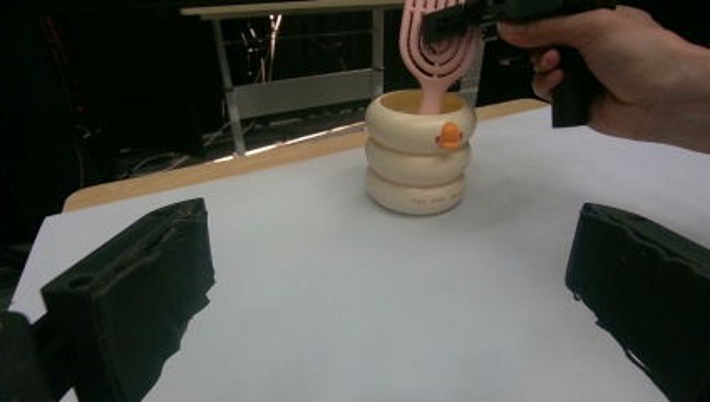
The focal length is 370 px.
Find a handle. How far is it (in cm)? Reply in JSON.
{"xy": [573, 92], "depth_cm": 26.9}
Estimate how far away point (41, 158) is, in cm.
114.9
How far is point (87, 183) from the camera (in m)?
1.27
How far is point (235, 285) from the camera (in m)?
0.28
